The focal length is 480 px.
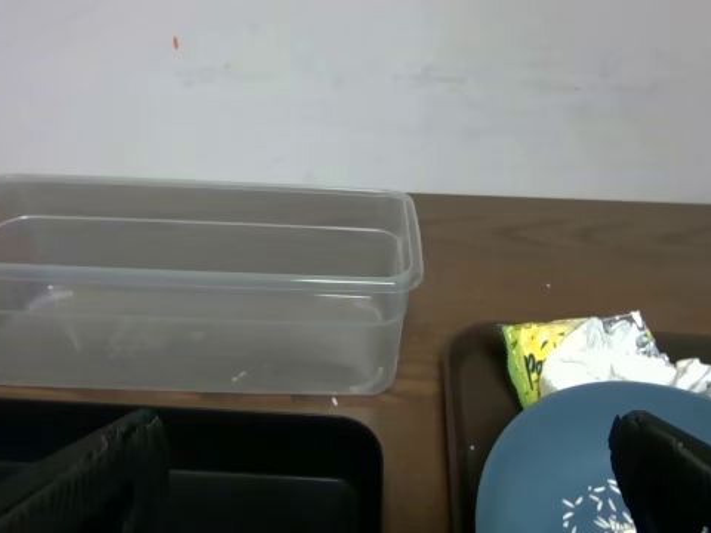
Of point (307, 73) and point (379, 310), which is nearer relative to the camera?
point (379, 310)

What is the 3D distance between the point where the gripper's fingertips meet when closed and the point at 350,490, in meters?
0.187

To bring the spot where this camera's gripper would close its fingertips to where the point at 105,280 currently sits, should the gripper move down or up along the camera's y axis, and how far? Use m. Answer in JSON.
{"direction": "up", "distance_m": 0.026}

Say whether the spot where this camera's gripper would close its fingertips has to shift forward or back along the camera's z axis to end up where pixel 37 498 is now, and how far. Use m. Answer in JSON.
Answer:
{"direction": "back", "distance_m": 0.029}

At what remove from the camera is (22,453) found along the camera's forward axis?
10.83 inches

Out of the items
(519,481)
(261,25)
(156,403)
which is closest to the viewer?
(519,481)

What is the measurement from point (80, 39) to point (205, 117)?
146mm

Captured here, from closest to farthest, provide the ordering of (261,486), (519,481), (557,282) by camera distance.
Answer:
1. (519,481)
2. (261,486)
3. (557,282)

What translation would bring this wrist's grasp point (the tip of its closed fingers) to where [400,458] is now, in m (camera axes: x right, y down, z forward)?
(0.021, 0.079, 0.186)

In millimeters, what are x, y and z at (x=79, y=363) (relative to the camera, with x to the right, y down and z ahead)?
(-176, 62, 318)

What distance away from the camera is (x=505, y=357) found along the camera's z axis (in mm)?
352

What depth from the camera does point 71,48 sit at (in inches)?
21.43

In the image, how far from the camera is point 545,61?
536mm

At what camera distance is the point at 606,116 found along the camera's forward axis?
1.850 feet

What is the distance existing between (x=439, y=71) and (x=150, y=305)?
41.7 centimetres

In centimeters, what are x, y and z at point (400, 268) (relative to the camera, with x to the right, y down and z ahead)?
(3.1, 0.2, 32.3)

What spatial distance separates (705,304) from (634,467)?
1.412 ft

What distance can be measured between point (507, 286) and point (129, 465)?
0.400m

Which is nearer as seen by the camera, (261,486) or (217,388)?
(261,486)

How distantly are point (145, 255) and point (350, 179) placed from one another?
284mm

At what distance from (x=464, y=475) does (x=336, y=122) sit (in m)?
0.433

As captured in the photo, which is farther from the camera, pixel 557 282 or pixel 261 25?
pixel 261 25

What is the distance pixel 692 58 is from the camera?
0.528 m

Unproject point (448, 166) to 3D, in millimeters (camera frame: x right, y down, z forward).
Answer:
(118, -126, 601)

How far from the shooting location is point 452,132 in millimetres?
580

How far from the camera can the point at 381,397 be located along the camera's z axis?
32.3 centimetres

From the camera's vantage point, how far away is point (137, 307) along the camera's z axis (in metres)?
0.286
